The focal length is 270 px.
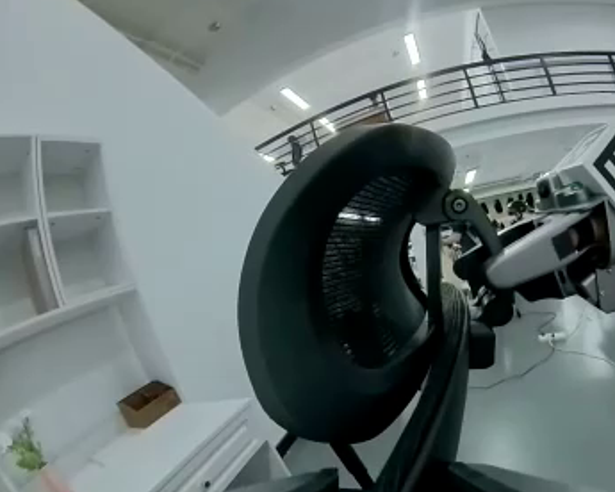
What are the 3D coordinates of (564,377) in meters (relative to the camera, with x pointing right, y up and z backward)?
(1.695, -0.787, -1.111)

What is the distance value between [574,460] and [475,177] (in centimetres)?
612.9

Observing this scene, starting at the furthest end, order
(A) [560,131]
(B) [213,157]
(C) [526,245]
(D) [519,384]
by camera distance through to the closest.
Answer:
(A) [560,131] → (B) [213,157] → (D) [519,384] → (C) [526,245]

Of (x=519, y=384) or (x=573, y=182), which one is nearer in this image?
(x=573, y=182)

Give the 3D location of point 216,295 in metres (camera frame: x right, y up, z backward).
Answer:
(-0.514, -0.255, -1.531)

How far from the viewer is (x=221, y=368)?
1.327 metres

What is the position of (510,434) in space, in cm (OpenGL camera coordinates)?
(107.0, -98.1, -92.5)

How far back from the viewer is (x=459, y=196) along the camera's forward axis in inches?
6.71

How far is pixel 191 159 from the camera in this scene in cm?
176.8

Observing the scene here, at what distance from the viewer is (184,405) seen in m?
0.978

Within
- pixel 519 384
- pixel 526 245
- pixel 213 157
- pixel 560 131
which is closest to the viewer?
pixel 526 245

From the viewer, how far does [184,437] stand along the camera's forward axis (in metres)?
0.698

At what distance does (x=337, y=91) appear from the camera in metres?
6.500

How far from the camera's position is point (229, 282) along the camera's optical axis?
1.671 m

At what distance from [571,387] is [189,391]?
219.3cm

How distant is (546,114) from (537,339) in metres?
3.726

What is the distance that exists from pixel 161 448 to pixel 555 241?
102.8 cm

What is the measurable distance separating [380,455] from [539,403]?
1.065 m

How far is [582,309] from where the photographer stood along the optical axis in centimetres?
188.7

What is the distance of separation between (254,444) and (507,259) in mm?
941

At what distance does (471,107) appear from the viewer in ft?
12.406

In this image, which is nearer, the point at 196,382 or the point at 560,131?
the point at 196,382

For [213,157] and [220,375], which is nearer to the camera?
[220,375]
